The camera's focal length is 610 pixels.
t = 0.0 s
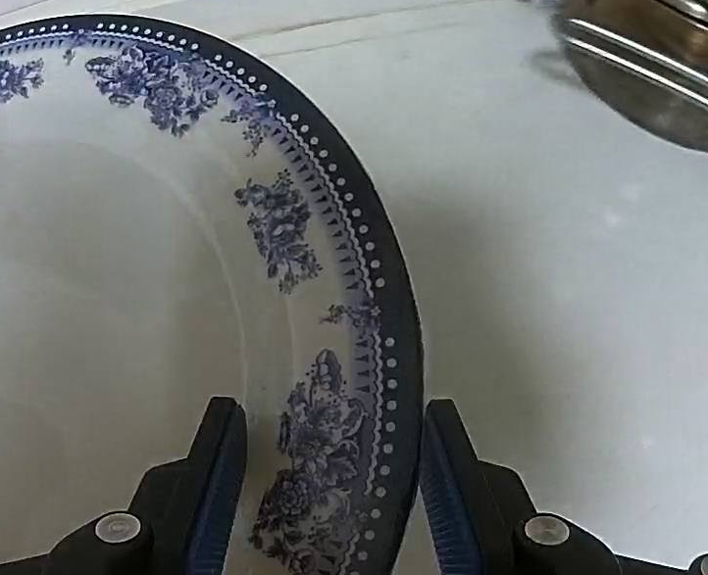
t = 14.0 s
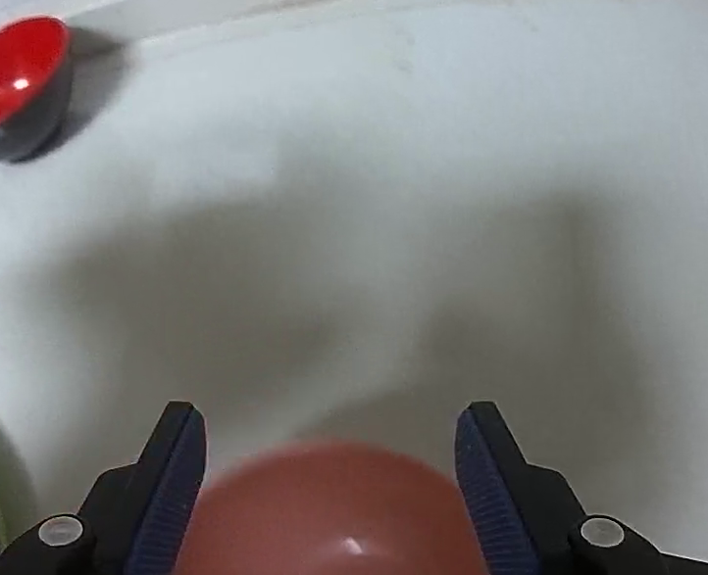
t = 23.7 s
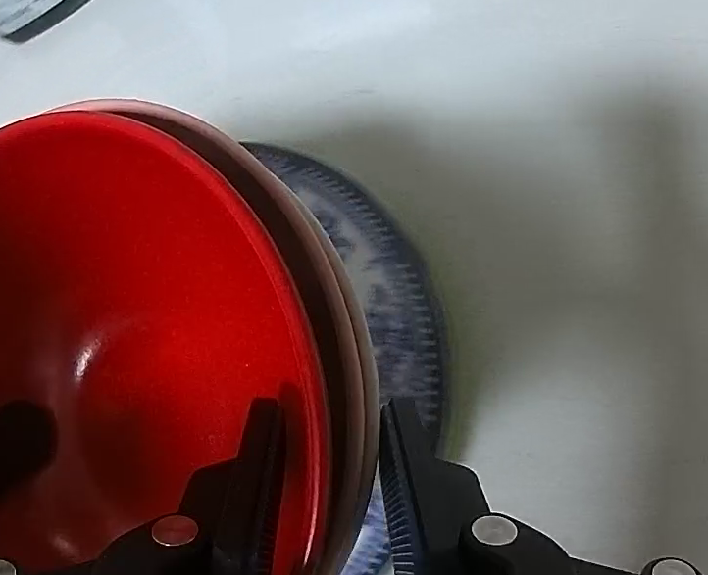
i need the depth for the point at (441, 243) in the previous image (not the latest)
Approximately 11.6 in
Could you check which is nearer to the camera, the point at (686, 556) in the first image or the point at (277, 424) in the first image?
The point at (277, 424) in the first image
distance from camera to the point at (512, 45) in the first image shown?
Approximately 15.8 in
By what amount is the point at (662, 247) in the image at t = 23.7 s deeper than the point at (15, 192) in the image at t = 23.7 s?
Approximately 3.4 in
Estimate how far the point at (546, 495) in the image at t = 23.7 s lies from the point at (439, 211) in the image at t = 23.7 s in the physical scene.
Approximately 4.7 in
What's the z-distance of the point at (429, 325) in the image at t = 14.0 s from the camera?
Approximately 10.8 in
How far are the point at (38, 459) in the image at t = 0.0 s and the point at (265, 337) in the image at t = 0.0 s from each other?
Approximately 2.4 in
